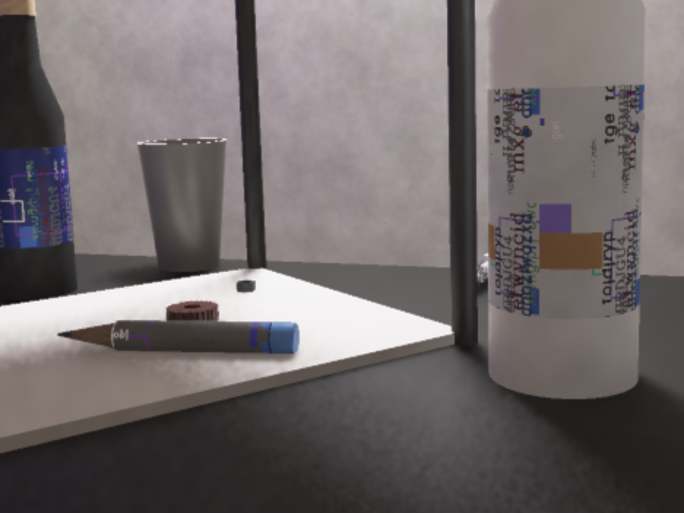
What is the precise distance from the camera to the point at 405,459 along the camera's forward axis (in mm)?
377

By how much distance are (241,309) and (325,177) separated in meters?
0.515

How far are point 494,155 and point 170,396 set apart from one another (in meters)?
0.199

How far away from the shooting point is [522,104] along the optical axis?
0.425 metres

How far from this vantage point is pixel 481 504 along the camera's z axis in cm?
33.5

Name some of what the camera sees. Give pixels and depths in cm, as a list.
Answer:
- cup [184,200]: 75.8 cm
- bottle [27,162]: 67.0 cm
- marker [193,336]: 50.5 cm

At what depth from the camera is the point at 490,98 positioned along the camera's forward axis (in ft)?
1.468

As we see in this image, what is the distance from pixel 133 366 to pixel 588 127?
0.878 ft

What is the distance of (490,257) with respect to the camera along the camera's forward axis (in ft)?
1.523

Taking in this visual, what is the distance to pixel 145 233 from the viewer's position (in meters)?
1.205

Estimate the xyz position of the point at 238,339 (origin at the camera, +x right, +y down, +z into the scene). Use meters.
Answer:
(-0.057, 0.046, 0.501)

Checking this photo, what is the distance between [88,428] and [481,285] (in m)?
0.357

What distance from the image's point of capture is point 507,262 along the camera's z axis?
0.447m

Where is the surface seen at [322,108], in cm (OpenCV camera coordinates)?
(-2.4, -17.9, 109.1)

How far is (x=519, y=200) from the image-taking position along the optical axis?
0.435 metres
